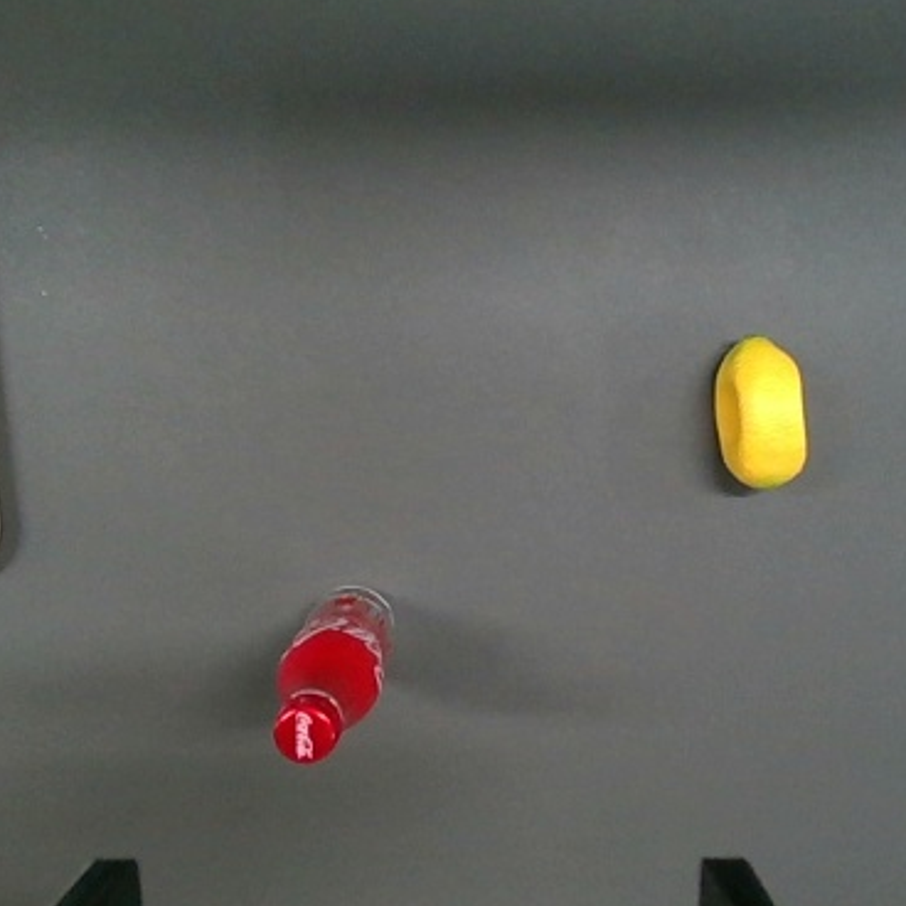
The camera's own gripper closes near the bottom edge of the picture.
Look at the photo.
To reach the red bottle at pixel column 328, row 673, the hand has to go left.
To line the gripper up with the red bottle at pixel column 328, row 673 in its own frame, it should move 5.9 centimeters left and 4.2 centimeters down.
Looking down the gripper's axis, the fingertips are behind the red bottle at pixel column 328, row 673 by 29.3 centimeters.
